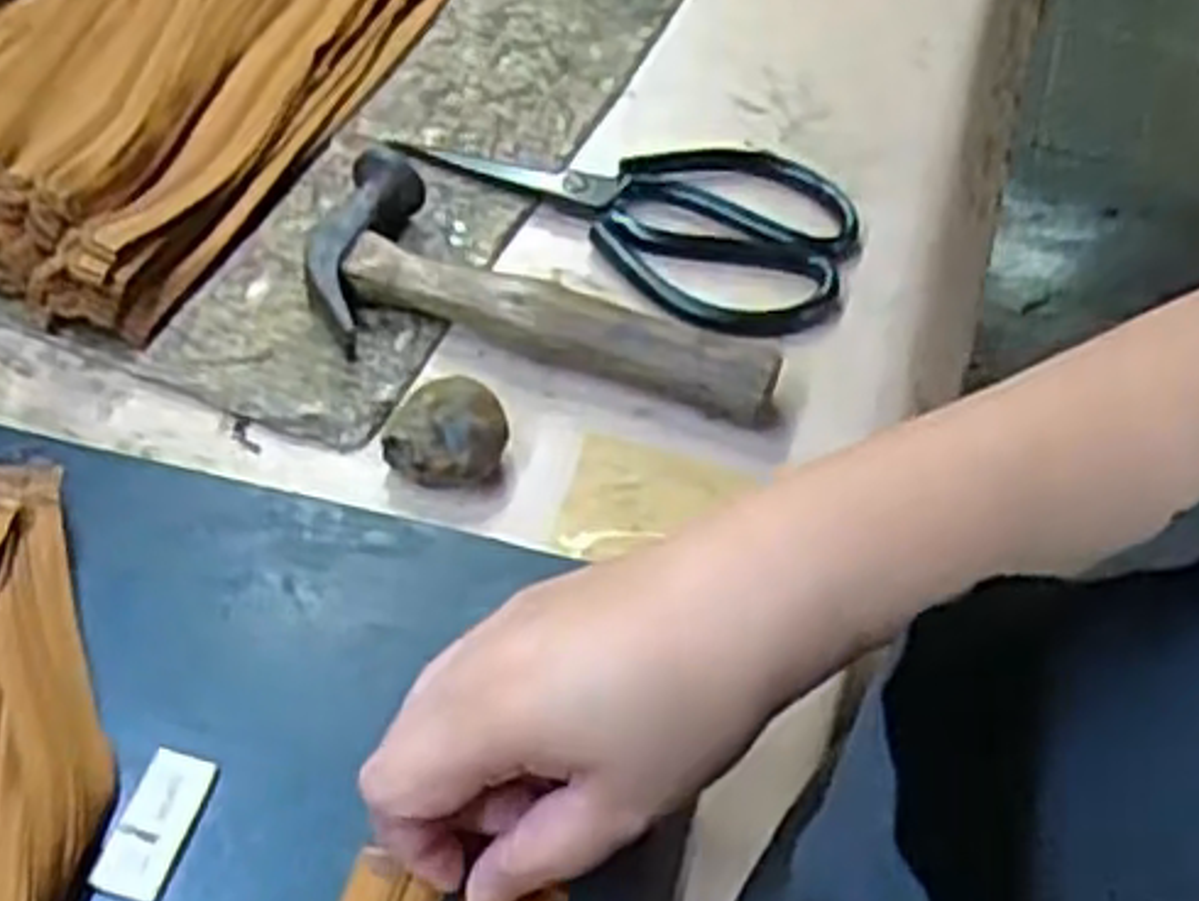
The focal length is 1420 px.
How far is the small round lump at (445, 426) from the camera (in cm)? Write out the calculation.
Endpoints: (380, 437), (510, 436)
True span ≈ 5.0 cm
Span in the image = √((510 − 380)² + (437 − 436)²) = 130 px
Depth = focal length × true span / span in the image = 1420 × 5.0 / 130 = 54.6 cm
